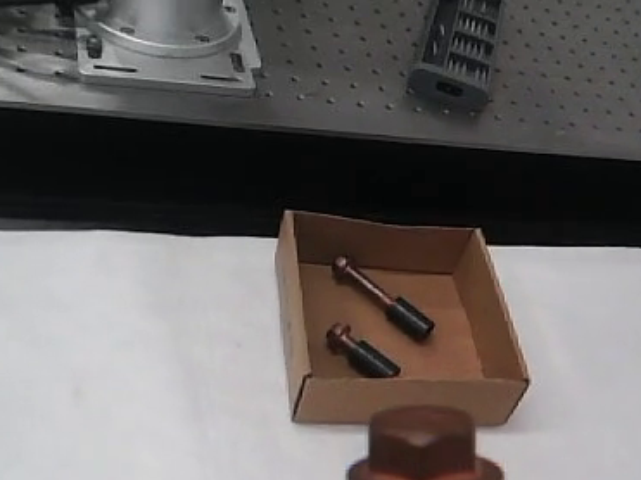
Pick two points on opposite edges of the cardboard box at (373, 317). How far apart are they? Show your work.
Physical span ≈ 15.7 cm
Edges: (282, 316), (509, 320)
Apparent span = √((509 − 282)² + (320 − 316)²) = 227 px
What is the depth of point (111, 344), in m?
0.546
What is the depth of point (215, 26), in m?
0.661
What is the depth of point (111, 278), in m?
0.581
